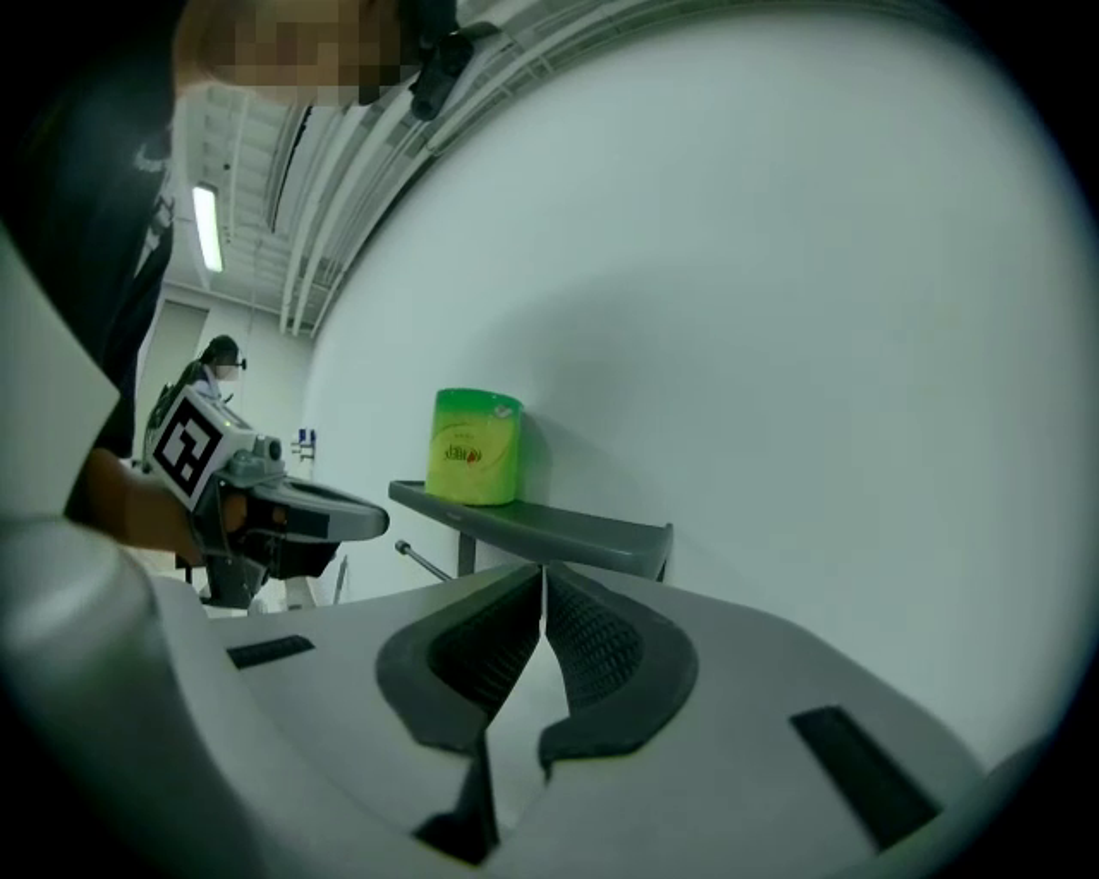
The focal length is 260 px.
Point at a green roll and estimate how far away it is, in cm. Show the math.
Location: (474, 428)
Opposite edges: (432, 442), (517, 452)
Size in the image = sqrt((517 - 432)^2 + (452 - 442)^2) = 86 px
True size: about 7.8 cm
Distance = focal length * true size / size in the image = 260 * 7.8 / 86 = 23.6 cm
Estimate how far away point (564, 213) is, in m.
0.302
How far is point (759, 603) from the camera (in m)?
0.139
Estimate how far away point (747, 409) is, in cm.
16.6
